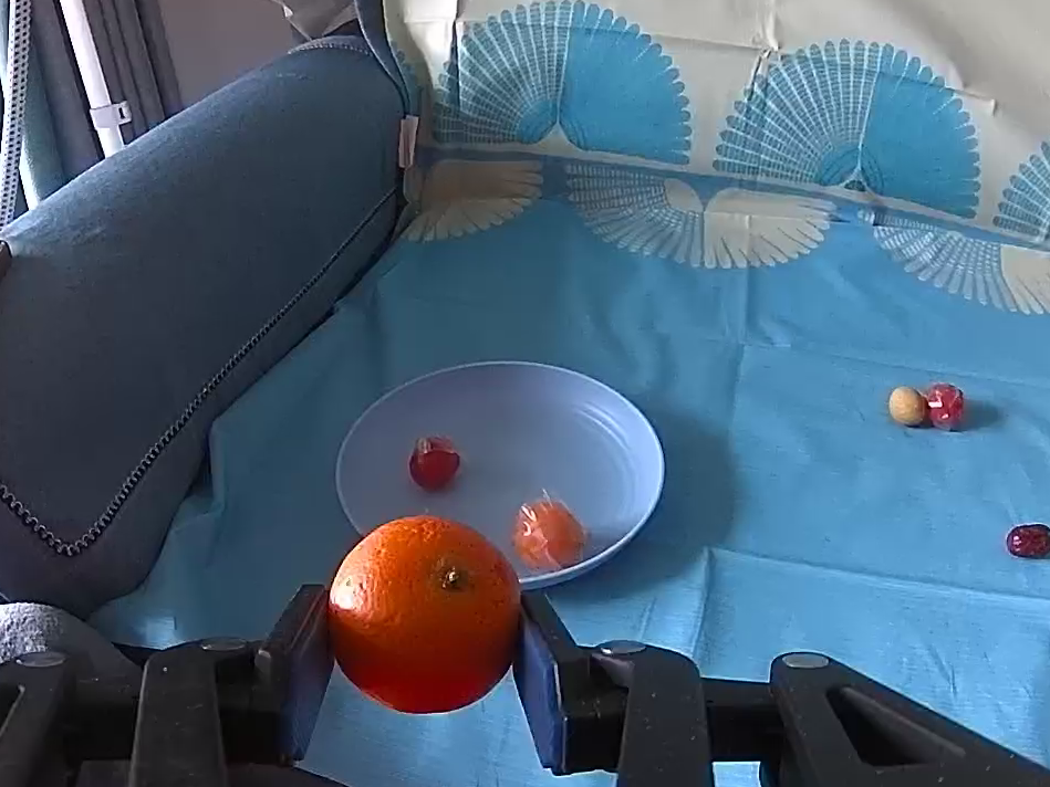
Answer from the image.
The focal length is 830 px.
**Question:** narrower than 0.5 inches, the orange fruit seen at x=423, y=605?
**Answer:** No.

**Question:** Which lies at a shorter distance from the camera: the small red fruit seen at x=435, y=460 or the orange fruit seen at x=423, y=605?
**Answer:** The orange fruit.

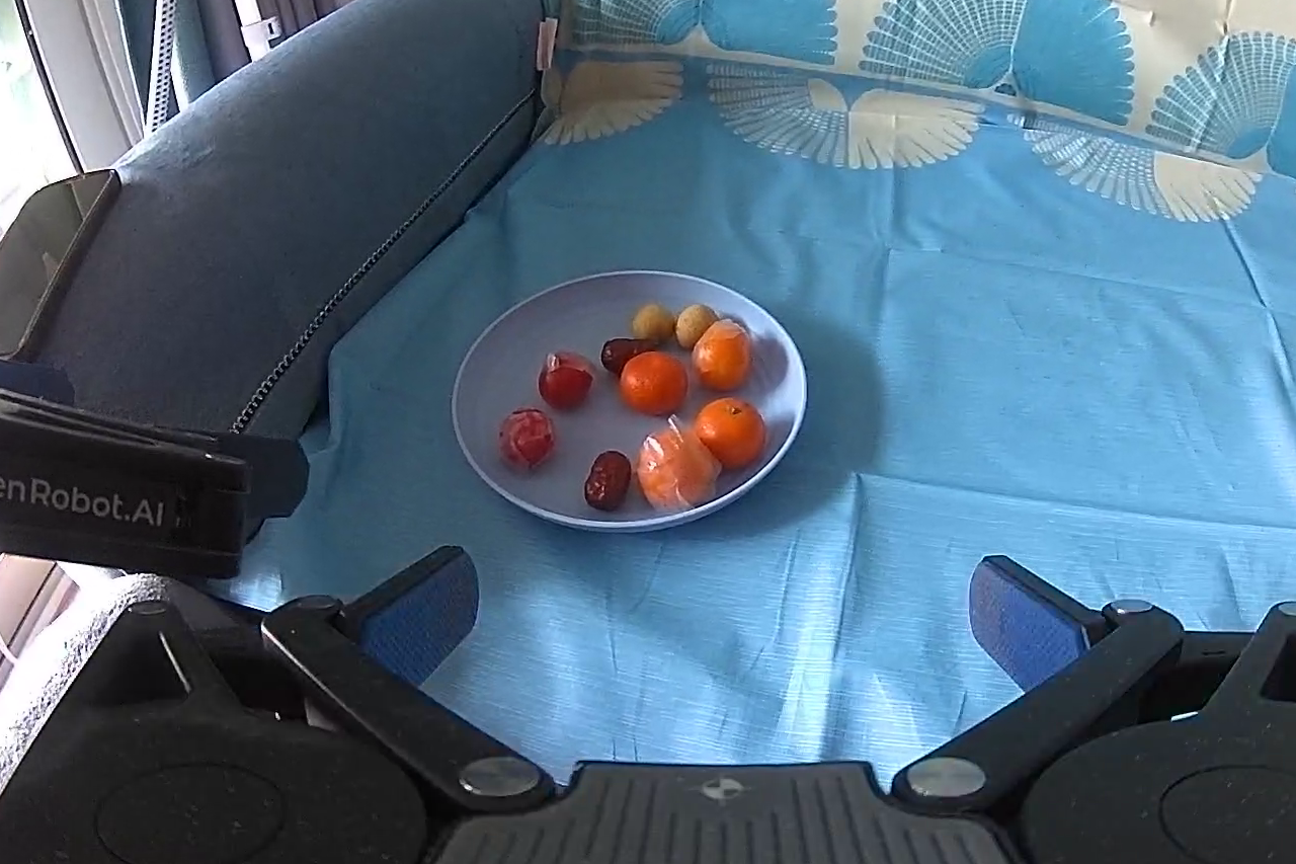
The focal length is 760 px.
**Question:** narrower than 3 inches, the plate?
**Answer:** No.

**Question:** Which lies at a shorter distance from the camera: the small red fruit seen at x=527, y=439 or the plate?
**Answer:** The small red fruit.

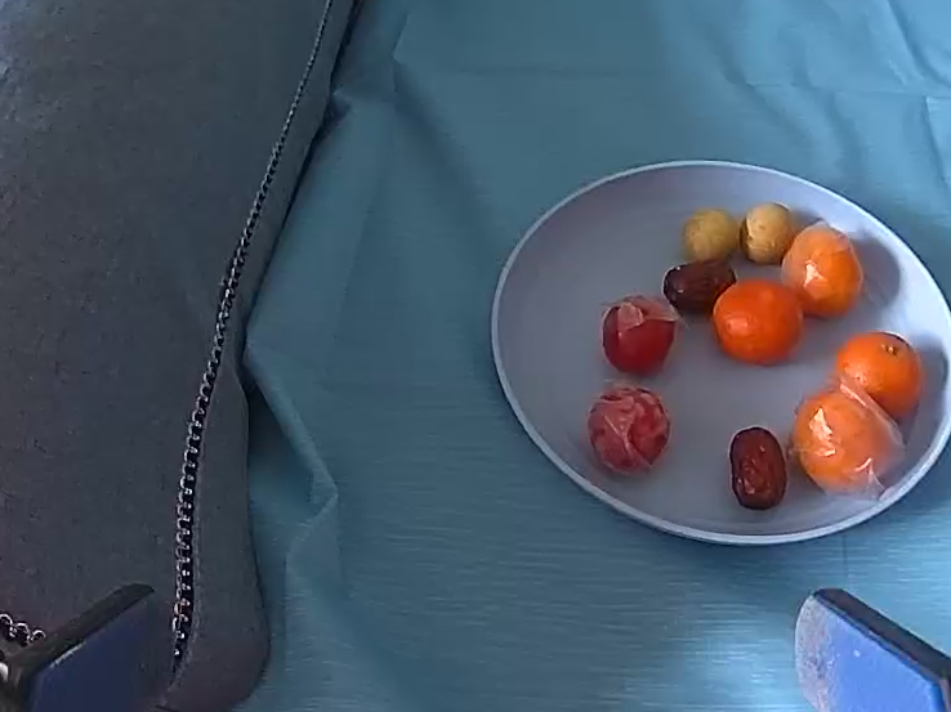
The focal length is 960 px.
**Question:** narrower than 0.6 inches, the red fruit seen at x=629, y=420?
**Answer:** No.

**Question:** Which lies at a shorter distance from the camera: the plate or the red fruit seen at x=629, y=420?
**Answer:** The red fruit.

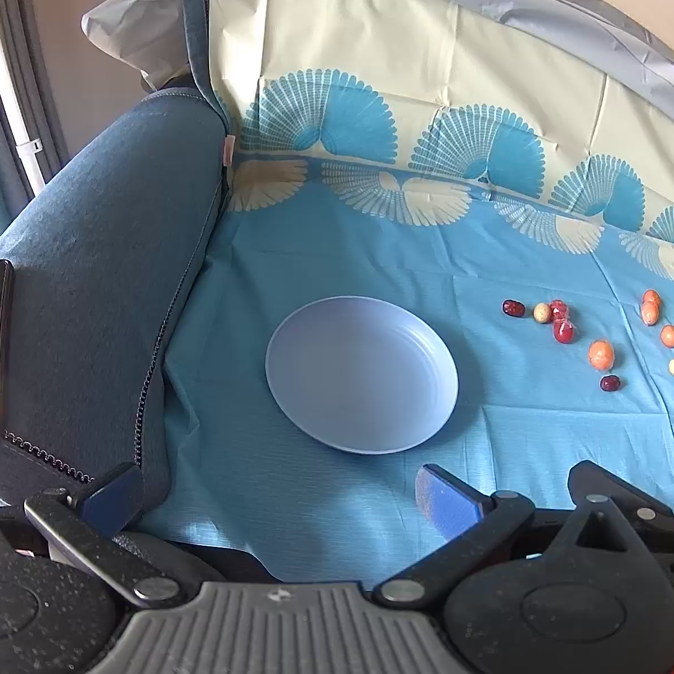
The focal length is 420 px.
**Question:** narrower than 3 inches, the pale blue plate?
**Answer:** No.

